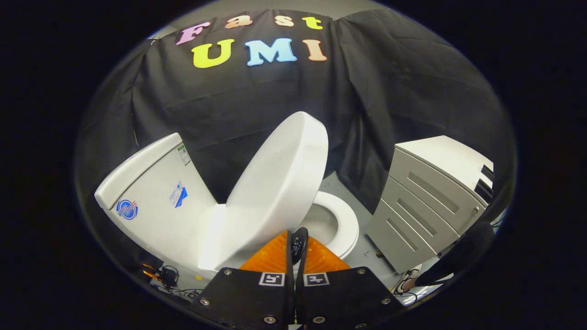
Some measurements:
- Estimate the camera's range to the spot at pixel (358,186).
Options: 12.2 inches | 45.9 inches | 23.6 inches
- 45.9 inches
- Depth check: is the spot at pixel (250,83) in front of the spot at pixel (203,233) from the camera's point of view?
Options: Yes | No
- No
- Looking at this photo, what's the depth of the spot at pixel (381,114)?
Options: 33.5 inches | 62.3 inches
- 33.5 inches
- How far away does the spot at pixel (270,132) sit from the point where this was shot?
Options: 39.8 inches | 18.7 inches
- 39.8 inches
